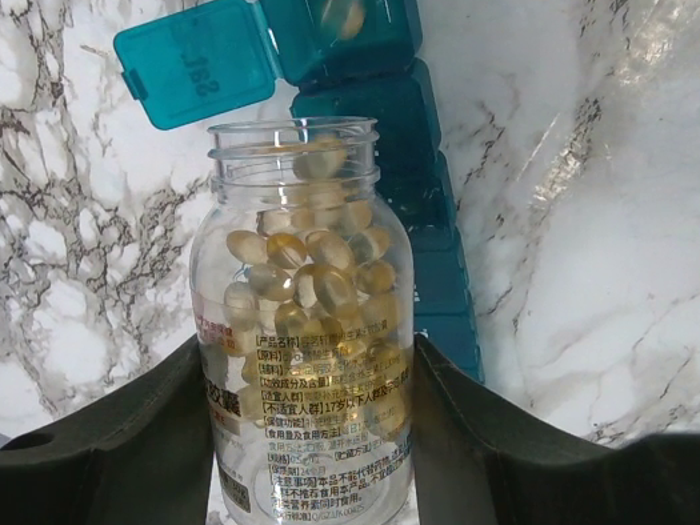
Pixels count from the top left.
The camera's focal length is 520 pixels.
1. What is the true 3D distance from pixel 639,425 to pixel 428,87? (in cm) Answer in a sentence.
Pixel 428,87 lies at a distance from pixel 639,425 of about 18.1cm.
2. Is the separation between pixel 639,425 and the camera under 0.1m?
No
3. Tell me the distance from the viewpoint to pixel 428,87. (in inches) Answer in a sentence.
In this image, the depth of pixel 428,87 is roughly 5.8in.
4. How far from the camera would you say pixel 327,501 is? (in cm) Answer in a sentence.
The distance from the camera to pixel 327,501 is 11.2cm.
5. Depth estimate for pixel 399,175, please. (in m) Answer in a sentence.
The depth of pixel 399,175 is 0.156m.
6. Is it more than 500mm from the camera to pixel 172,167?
No
